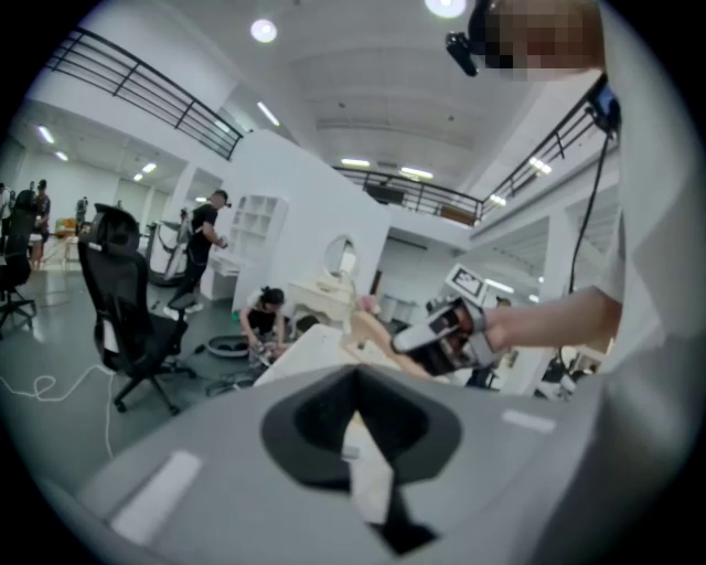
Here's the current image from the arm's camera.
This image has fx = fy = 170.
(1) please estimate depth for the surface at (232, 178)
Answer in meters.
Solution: Roughly 2.68 m from the viewpoint.
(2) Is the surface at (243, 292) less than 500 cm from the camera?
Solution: Yes.
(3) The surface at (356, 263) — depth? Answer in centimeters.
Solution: Somewhere near 226 cm.
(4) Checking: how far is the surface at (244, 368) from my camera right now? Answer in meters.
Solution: The surface at (244, 368) sits about 1.29 m away.
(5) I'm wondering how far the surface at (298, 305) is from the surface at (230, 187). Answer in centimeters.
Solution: Estimated: 303 cm.
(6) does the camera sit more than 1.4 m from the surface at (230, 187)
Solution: Yes.
